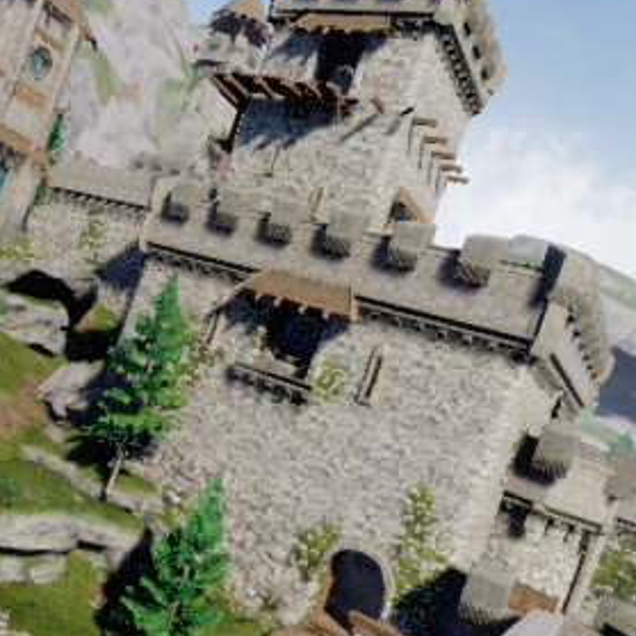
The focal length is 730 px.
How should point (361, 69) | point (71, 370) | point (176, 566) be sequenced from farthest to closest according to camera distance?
point (361, 69) > point (71, 370) > point (176, 566)

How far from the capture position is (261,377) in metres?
33.7

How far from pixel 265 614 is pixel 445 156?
27868mm

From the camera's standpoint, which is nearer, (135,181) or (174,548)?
(174,548)

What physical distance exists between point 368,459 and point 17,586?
599 inches

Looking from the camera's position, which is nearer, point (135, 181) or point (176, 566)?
point (176, 566)

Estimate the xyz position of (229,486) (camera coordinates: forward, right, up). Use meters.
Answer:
(33.15, -4.21, -7.84)

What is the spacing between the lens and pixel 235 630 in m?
29.3

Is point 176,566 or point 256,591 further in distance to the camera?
point 256,591

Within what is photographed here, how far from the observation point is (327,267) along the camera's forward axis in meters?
33.8

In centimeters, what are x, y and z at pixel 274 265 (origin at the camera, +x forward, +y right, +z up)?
(3485, -224, 241)

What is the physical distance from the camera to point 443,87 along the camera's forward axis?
4439 cm

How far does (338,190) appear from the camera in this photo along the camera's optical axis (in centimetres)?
4116

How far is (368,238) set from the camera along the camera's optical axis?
110ft

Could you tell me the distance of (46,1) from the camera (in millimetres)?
43595

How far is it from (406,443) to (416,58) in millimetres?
21408

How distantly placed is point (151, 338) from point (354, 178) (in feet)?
49.5

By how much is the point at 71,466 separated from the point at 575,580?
2385cm

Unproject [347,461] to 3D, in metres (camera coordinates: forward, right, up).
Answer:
(31.83, 1.09, -6.23)

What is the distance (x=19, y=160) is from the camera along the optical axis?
145 feet

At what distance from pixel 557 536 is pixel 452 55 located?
2621 cm

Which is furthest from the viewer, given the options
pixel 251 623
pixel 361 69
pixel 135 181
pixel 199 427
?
pixel 135 181

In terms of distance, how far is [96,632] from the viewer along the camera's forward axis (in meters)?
25.3
